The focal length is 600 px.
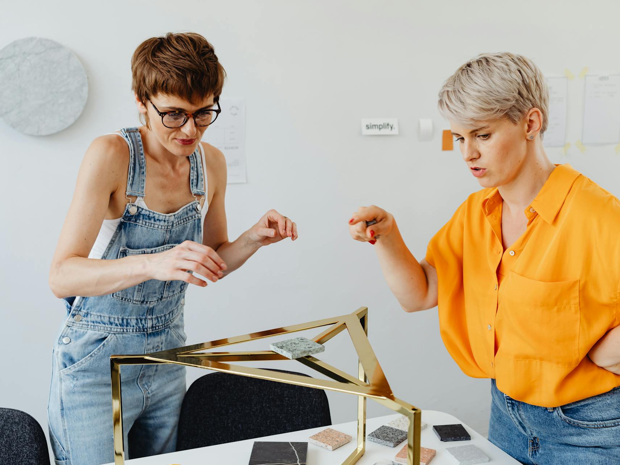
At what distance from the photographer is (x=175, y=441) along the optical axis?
166 cm

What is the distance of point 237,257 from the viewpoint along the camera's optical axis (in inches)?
66.6

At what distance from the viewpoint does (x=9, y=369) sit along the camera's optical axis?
8.15 ft

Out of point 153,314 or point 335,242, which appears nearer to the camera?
point 153,314

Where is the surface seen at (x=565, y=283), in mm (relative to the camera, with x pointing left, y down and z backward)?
(-576, 115, -1332)

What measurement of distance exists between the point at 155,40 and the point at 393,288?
2.88 ft

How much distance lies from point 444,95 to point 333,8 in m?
1.54

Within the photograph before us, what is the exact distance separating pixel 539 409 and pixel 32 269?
2.00 meters

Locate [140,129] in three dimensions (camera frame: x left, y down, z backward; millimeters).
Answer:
(433, -262, -1524)

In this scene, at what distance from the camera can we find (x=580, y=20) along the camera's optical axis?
3184 millimetres

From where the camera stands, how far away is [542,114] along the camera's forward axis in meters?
1.37

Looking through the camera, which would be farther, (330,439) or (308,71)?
(308,71)

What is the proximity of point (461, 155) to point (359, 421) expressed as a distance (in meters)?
2.03

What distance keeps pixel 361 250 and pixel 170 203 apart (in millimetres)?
1573

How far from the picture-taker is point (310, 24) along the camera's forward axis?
8.95 ft

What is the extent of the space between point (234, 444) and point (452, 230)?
0.80m

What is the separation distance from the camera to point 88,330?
1.46 m

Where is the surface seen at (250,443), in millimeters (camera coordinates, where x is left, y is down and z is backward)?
(147, 516, -1459)

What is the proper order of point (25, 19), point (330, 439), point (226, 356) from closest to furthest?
point (226, 356) → point (330, 439) → point (25, 19)

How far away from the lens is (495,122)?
134 cm

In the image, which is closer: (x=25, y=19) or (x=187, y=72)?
(x=187, y=72)

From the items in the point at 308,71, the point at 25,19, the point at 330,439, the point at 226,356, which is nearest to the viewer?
the point at 226,356

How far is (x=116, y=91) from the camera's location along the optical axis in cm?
247
